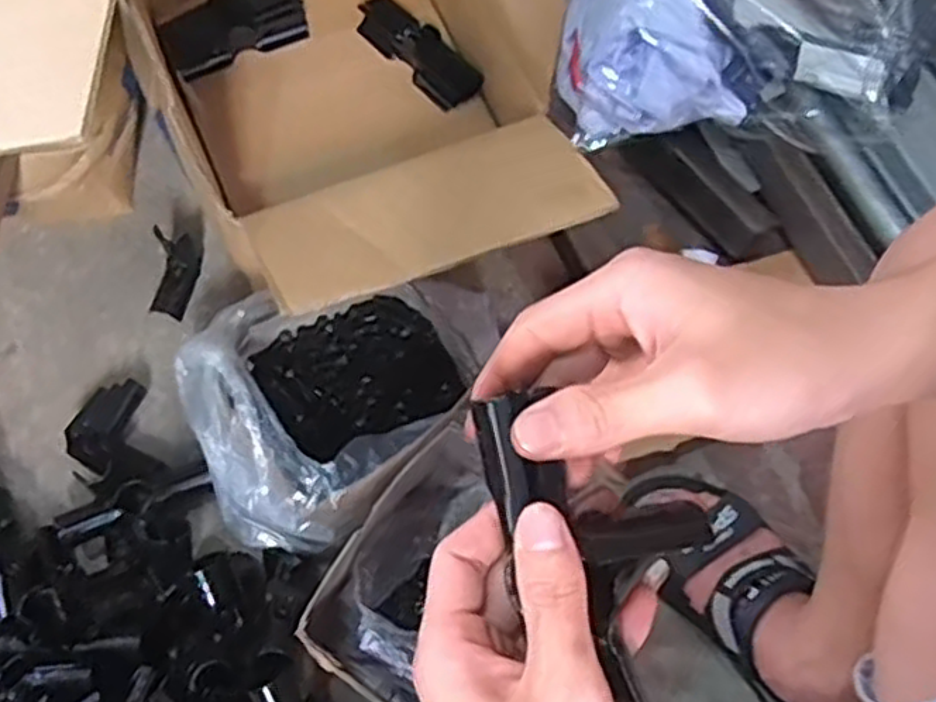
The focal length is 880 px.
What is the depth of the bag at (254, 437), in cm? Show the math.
Edges: (174, 360), (485, 360)
Physical span ≈ 25.8 cm
Apparent span = 485 − 174 = 311 px
Depth = focal length × physical span ÷ apparent span = 880 × 25.8 ÷ 311 = 73.0 cm
